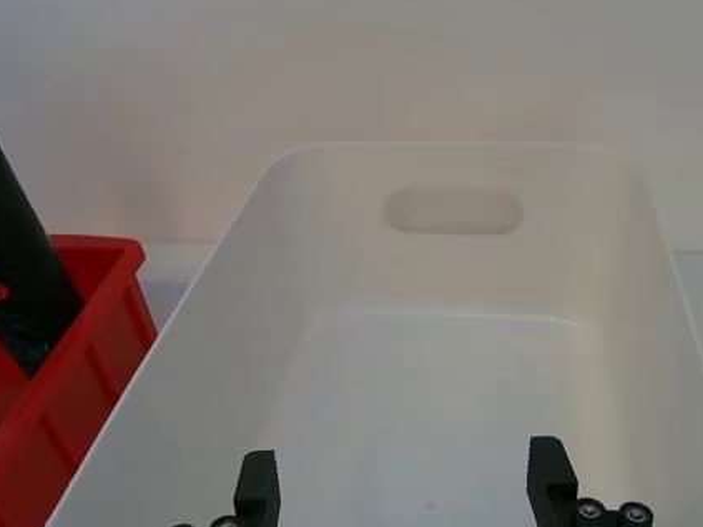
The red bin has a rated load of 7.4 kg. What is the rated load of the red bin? The red bin's rated load is 7.4 kg.
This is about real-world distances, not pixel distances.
How far is it from the spot at pixel (484, 408) over to the spot at pixel (246, 519)? Around 221mm.
Identify the one closer to the camera: the spot at pixel (155, 426) or the spot at pixel (246, 519). The spot at pixel (246, 519).
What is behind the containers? A plain, pale wall
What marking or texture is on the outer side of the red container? Raised vertical ribs
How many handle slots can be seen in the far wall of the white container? There is one handle slot.
